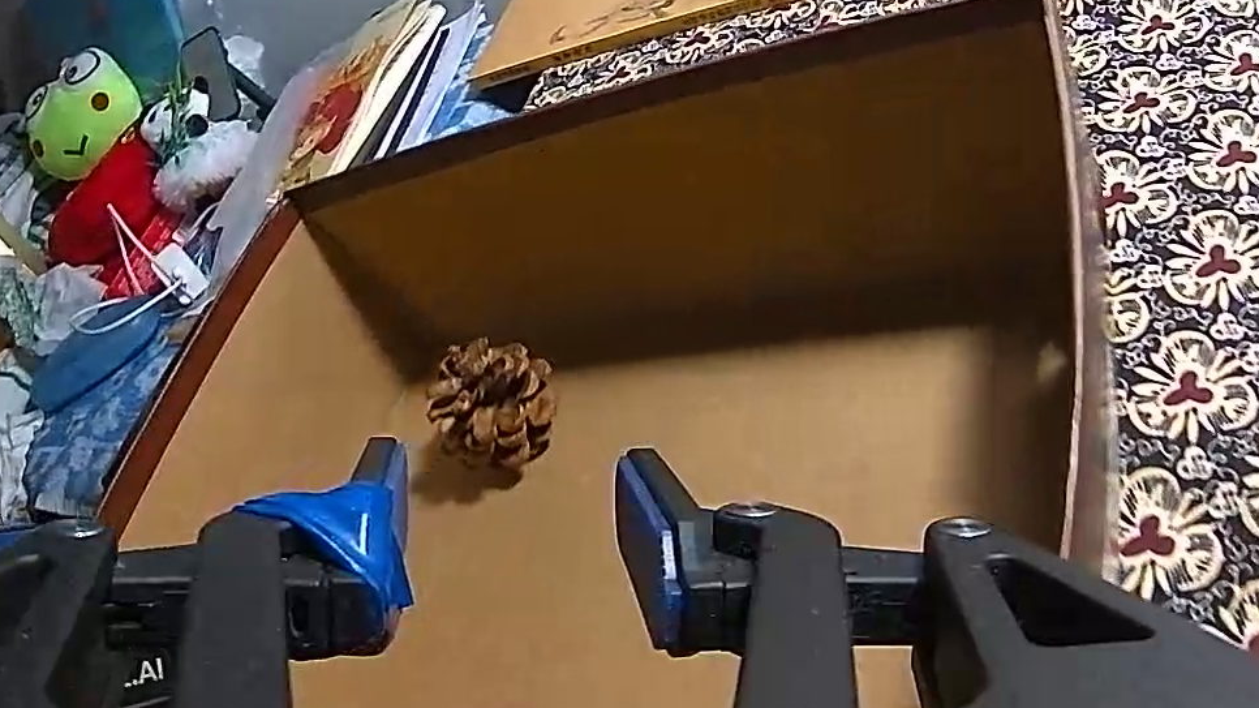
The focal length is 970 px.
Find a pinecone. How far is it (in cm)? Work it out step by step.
Pixel: (489, 398)
Endpoints: (429, 391), (553, 414)
Span in the image = sqrt((553 - 429)^2 + (414 - 391)^2) = 126 px
Actual span ≈ 4.9 cm
Distance = focal length * actual span / span in the image = 970 * 4.9 / 126 = 37.7 cm
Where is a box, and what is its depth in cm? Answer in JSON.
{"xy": [808, 267], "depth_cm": 34.6}
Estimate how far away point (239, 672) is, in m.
0.065
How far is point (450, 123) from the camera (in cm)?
65.5
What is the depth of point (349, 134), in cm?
67.6
